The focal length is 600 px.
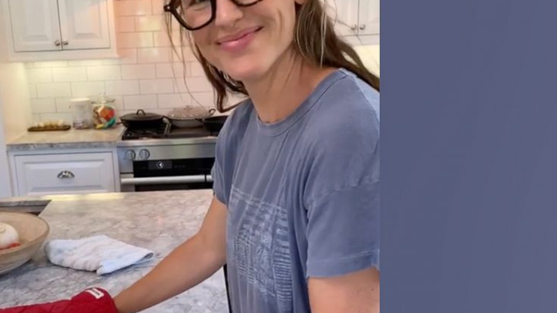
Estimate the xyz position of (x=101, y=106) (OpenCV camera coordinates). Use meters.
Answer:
(-1.02, -0.30, 3.40)

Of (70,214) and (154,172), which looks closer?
(70,214)

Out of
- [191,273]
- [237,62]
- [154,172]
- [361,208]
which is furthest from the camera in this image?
[154,172]

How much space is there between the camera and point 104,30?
3262 millimetres

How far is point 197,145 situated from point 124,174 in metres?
0.42

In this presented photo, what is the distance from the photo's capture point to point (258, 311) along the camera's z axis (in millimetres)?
846

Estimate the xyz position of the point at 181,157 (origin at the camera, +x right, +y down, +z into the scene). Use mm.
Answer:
(-480, 4, 2968)

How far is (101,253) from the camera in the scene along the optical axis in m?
1.28

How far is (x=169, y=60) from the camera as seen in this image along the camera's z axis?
3540 mm

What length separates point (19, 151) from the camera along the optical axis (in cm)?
299

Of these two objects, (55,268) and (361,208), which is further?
(55,268)

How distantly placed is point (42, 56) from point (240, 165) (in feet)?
8.75

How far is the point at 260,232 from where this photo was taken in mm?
828

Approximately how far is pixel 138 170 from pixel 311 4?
89.6 inches

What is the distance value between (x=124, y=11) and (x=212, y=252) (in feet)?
8.99

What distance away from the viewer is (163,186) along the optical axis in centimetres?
301

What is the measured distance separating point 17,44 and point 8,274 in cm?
229

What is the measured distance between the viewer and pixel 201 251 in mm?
1052

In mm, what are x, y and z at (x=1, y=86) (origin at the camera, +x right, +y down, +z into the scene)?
(-1477, -387, 3084)

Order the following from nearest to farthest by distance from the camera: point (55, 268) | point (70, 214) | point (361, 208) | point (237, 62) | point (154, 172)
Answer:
point (361, 208), point (237, 62), point (55, 268), point (70, 214), point (154, 172)

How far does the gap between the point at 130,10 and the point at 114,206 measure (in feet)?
6.72

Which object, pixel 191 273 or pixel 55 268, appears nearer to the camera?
pixel 191 273

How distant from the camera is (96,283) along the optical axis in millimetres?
1197
